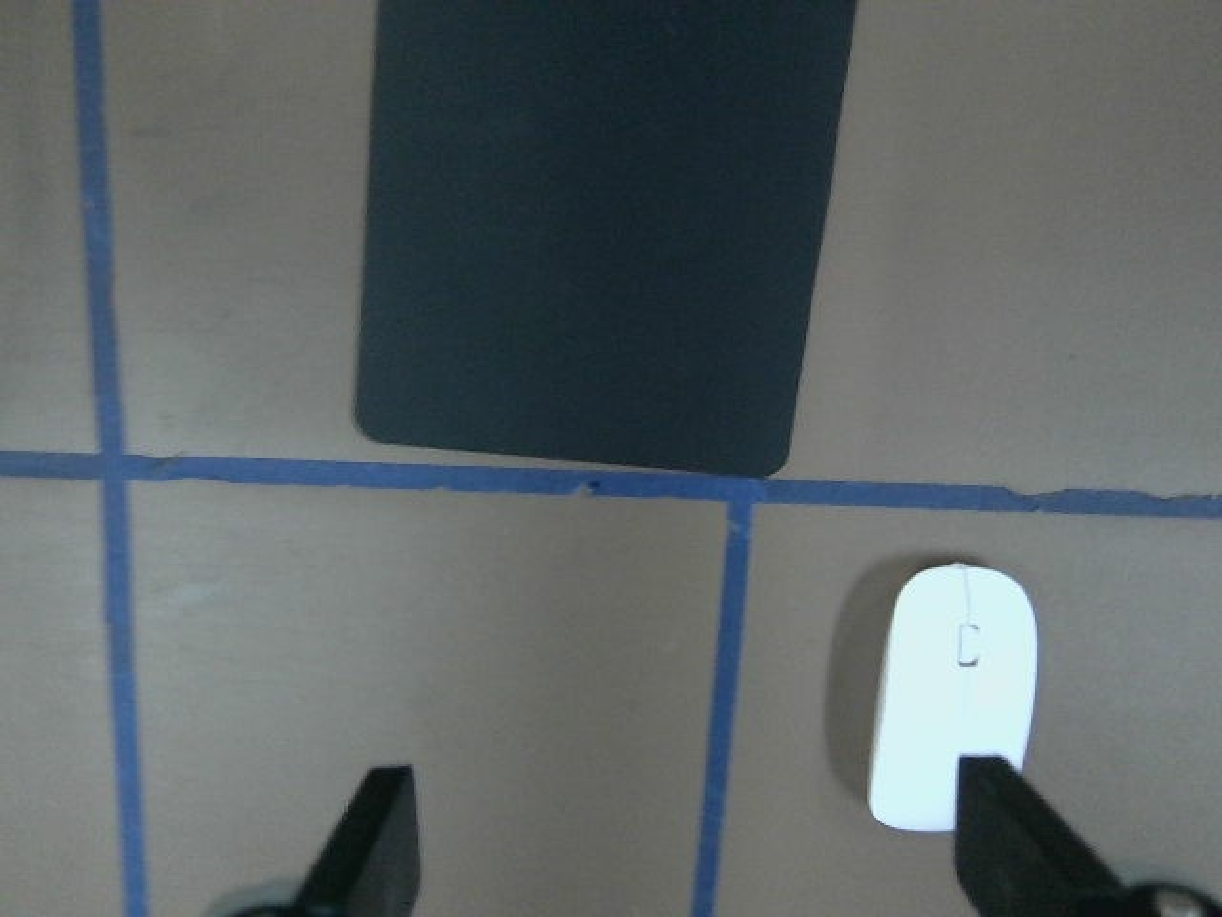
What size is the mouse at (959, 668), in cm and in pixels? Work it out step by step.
True size ≈ 11.0 cm
Edge pixels: (940, 830), (972, 566)
Size in the image = √((972 - 940)² + (830 - 566)²) = 266 px
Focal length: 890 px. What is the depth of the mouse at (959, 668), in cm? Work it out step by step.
Distance = focal length × true size / size in the image = 890 × 11.0 / 266 = 36.8 cm
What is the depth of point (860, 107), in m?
0.31
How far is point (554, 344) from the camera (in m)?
0.33
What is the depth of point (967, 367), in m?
0.33
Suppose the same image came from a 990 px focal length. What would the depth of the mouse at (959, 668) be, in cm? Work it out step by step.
Distance = focal length × true size / size in the image = 990 × 11.0 / 266 = 40.9 cm
